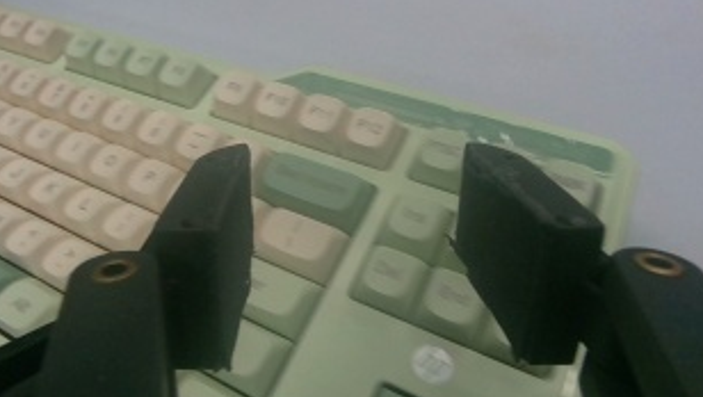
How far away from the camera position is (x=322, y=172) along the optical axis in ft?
0.537

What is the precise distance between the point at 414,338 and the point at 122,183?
11.5 centimetres

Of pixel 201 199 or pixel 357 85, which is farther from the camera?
pixel 357 85

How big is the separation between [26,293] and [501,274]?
0.473 feet

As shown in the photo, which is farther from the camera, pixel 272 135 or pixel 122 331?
pixel 272 135

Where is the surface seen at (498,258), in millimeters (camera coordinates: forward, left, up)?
(93, -27, -11)

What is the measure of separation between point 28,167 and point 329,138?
117 millimetres

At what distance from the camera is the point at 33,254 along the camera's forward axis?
0.159m

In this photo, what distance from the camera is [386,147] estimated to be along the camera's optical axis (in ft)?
0.550

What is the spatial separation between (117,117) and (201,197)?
12.8 cm

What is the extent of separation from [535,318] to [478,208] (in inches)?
0.97

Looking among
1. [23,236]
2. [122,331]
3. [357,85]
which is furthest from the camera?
[357,85]

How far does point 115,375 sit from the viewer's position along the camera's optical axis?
52 mm

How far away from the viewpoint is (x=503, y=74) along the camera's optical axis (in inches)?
9.42

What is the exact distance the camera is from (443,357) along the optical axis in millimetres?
136

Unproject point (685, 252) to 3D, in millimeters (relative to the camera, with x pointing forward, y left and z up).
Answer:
(181, -117, -19)

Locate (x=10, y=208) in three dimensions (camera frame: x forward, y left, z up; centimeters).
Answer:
(17.2, 12.4, -0.4)

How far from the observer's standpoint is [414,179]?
166mm

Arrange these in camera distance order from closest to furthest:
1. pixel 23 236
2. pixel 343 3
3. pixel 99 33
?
1. pixel 23 236
2. pixel 99 33
3. pixel 343 3

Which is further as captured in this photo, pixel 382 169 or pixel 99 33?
pixel 99 33

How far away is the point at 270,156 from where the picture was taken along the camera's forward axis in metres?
0.172

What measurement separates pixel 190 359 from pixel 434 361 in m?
0.076

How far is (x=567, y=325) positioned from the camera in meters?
0.083
